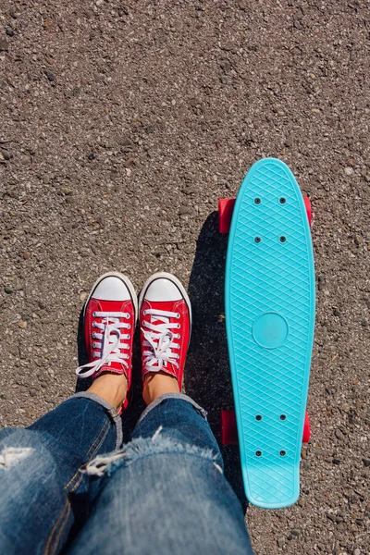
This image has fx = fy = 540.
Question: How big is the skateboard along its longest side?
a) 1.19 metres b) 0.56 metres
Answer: b)

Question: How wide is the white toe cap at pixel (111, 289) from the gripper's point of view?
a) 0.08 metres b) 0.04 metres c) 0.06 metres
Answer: c)

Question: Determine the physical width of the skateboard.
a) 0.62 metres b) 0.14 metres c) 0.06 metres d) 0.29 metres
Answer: b)

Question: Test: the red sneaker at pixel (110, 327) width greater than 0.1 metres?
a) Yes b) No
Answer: b)

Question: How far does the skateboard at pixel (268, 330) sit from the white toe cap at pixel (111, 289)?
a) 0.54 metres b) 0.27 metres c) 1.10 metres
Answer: b)

